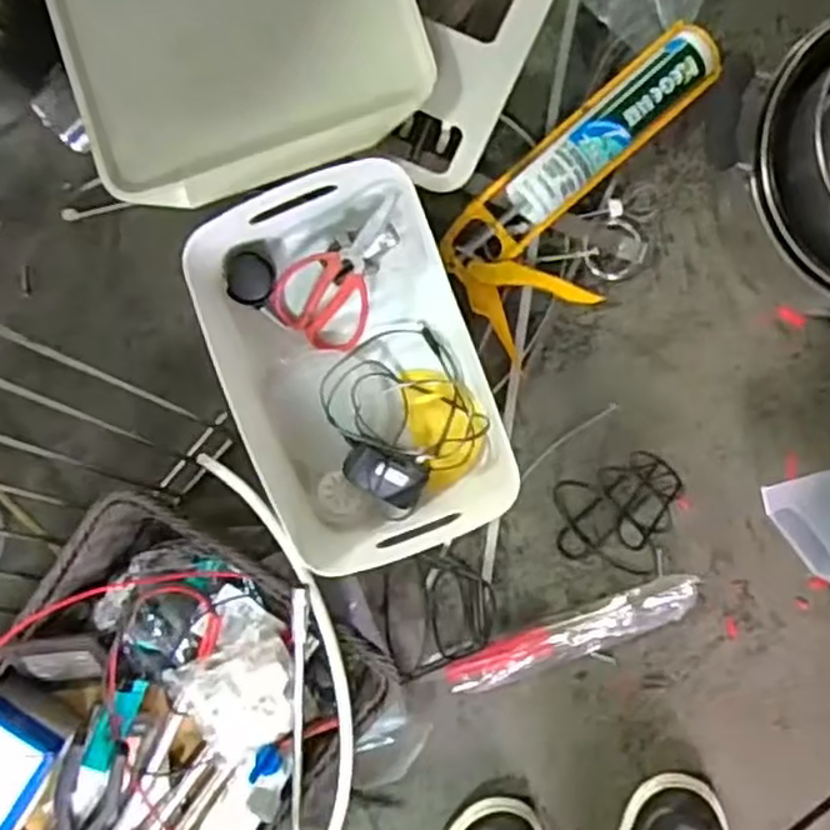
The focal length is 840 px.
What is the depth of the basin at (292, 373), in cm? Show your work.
Edge pixels: (276, 186), (416, 554)
Actual size ≈ 34.6 cm
Apparent size = √((416 - 276)² + (554 - 186)²) = 394 px
Distance from the camera = focal length · actual size / apparent size = 840 · 34.6 / 394 = 73.8 cm
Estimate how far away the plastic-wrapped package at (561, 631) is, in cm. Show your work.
Edge pixels: (448, 686), (698, 587)
Actual size ≈ 24.8 cm
Apparent size = √((698 - 448)² + (686 - 587)²) = 269 px
Distance from the camera = focal length · actual size / apparent size = 840 · 24.8 / 269 = 77.4 cm
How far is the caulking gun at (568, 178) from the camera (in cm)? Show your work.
Edge pixels: (465, 294), (722, 66)
Actual size ≈ 31.7 cm
Apparent size = √((722 - 465)² + (294 - 66)²) = 344 px
Distance from the camera = focal length · actual size / apparent size = 840 · 31.7 / 344 = 77.4 cm
